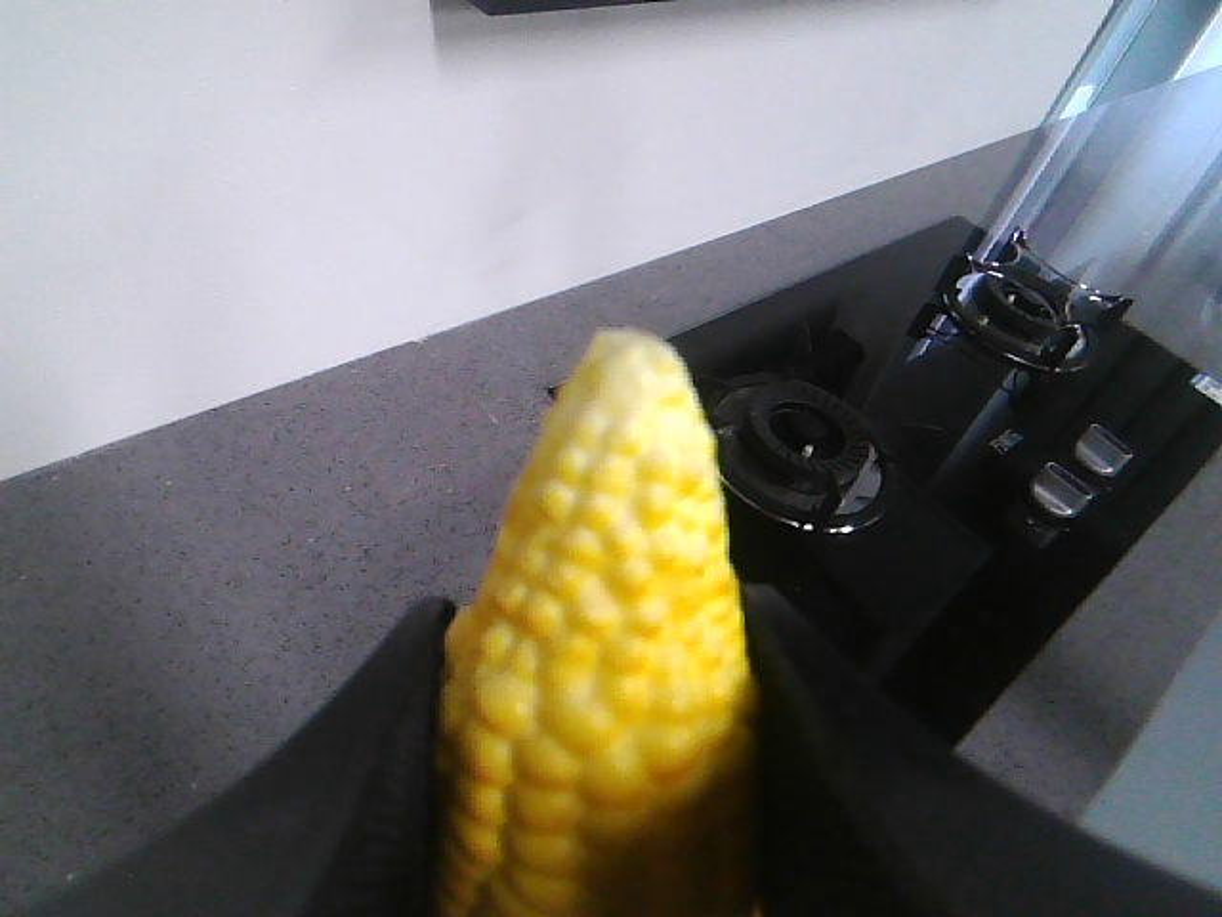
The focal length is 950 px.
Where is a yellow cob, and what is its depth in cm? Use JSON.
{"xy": [596, 759], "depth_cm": 8.8}
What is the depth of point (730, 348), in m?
0.905
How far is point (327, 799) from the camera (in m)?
0.072
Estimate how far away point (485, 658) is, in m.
0.094
